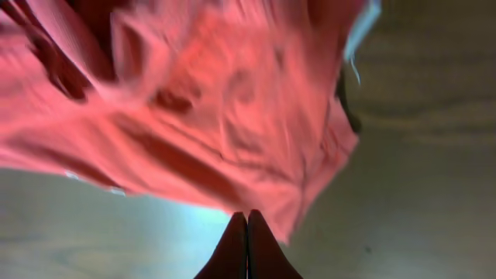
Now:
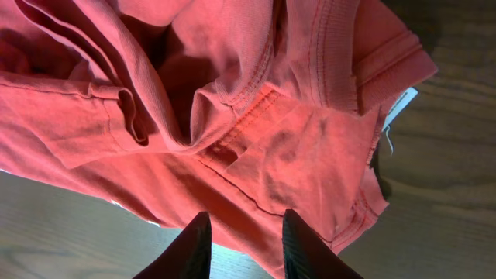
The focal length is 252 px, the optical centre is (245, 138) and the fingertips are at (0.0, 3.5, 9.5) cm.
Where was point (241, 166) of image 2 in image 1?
[199, 116]
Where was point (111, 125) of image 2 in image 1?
[31, 80]
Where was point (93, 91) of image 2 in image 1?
[1, 41]
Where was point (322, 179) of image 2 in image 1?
[286, 119]
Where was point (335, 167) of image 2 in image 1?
[298, 103]
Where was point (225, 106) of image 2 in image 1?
[156, 36]
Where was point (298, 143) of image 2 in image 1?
[256, 82]
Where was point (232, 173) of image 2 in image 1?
[191, 125]
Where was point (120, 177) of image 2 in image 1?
[70, 146]
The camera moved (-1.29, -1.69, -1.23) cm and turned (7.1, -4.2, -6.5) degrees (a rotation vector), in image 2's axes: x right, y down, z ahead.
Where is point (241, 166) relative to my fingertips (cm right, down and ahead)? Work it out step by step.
Same point in image 1: (199, 116)
Lens distortion: small
Without the rotation = (199, 116) rotated by (-7.1, 4.2, 6.5) degrees = (219, 143)
Disparity in y = 143 - 166 = -23 px
Pixels from centre = 143 - 138 = 5 px
Depth = (focal length * move down - pixels from centre * move ahead) / disparity = (252 * (-1.69) - 5 * (-1.23)) / (-23) = (-425.88 - (-6.15)) / (-23) = -419.73 / (-23) = 18.2 cm
Right of the camera = (x - centre x) * depth / focal length = (241 - 245) * 18.2 / 252 = -0.3 cm
Down from the camera = (y - centre y) * depth / focal length = (166 - 138) * 18.2 / 252 = 2.0 cm
From the fingertips = (right, down, depth) - fingertips = (-0.3, 2.0, 18.2) - (0.0, 3.5, 9.5) = (-0.3, -1.5, 8.7) cm
Between the fingers? no
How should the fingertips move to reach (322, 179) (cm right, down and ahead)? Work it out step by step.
Same point in image 1: (286, 119)
Lens distortion: small
Without the rotation = (286, 119) rotated by (-7.1, 4.2, 6.5) degrees = (305, 156)
Disparity in y = 156 - 179 = -23 px
Pixels from centre = 156 - 138 = 18 px
Depth = (focal length * move down - pixels from centre * move ahead) / disparity = (252 * (-1.69) - 18 * (-1.23)) / (-23) = (-425.88 - (-22.14)) / (-23) = -403.74 / (-23) = 17.6 cm
Right of the camera = (x - centre x) * depth / focal length = (322 - 245) * 17.6 / 252 = 5.4 cm
Down from the camera = (y - centre y) * depth / focal length = (179 - 138) * 17.6 / 252 = 2.9 cm
From the fingertips = (right, down, depth) - fingertips = (5.4, 2.9, 17.6) - (0.0, 3.5, 9.5) = (5.4, -0.6, 8.1) cm
Between the fingers? no
